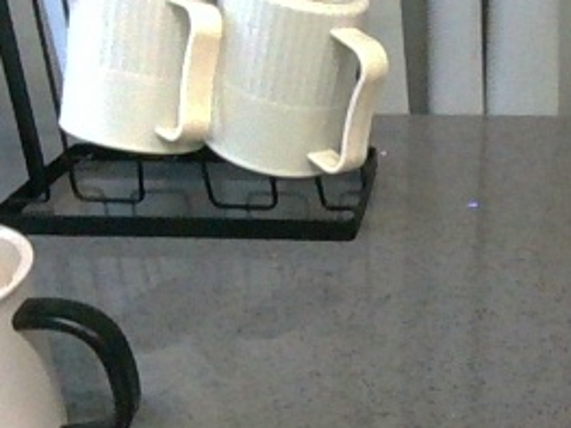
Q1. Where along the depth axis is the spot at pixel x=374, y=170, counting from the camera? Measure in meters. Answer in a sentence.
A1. The distance from the camera to the spot at pixel x=374, y=170 is 0.63 m.

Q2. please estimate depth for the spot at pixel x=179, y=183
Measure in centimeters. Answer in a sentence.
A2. The estimated depth of the spot at pixel x=179, y=183 from the camera is 62 cm.

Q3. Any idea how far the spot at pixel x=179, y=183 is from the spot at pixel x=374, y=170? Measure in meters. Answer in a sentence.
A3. The Euclidean distance from the spot at pixel x=179, y=183 to the spot at pixel x=374, y=170 measures 0.14 m.

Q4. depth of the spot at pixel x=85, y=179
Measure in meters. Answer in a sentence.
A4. From the lens, the spot at pixel x=85, y=179 is about 0.64 m away.

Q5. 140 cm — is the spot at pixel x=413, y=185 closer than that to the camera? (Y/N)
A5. Y.

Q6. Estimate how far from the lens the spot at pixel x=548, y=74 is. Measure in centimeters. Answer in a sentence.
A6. From the viewpoint of this photo, the spot at pixel x=548, y=74 is 73 cm away.

